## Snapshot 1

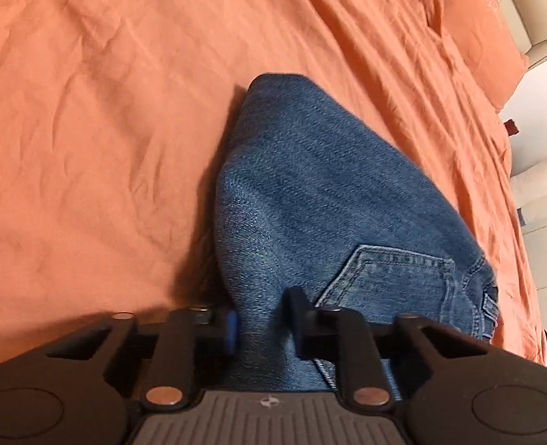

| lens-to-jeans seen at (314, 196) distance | 0.165 meters. |
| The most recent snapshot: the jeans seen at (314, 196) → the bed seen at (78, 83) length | 0.118 meters. |
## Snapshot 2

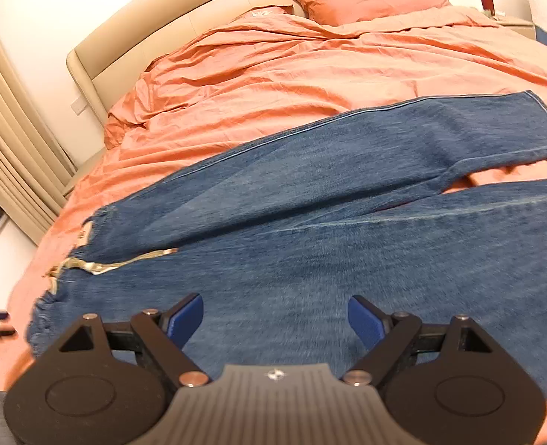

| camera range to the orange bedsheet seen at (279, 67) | 0.709 meters. |
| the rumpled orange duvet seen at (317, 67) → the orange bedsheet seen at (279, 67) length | 0.159 meters. |
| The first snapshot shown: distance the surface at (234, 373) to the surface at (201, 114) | 0.118 meters. |
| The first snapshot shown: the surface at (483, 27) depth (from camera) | 0.857 meters. |
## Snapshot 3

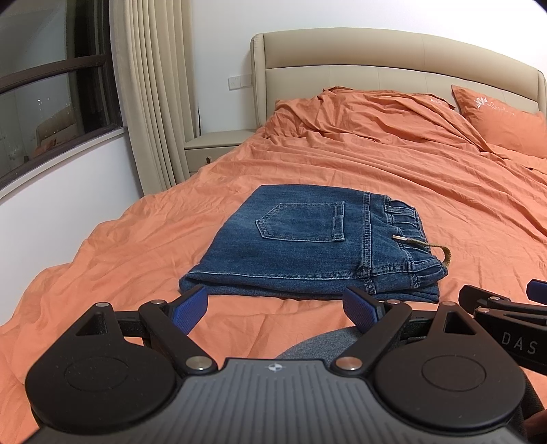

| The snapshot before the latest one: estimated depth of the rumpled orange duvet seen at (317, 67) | 0.595 meters. |
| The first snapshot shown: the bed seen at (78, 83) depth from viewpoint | 0.120 meters. |
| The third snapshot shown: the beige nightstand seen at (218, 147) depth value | 1.388 meters. |
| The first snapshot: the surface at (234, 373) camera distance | 0.113 meters. |
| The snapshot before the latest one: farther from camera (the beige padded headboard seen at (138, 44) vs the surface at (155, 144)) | The beige padded headboard seen at (138, 44). |
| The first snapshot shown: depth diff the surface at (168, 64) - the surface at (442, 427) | 0.106 meters. |
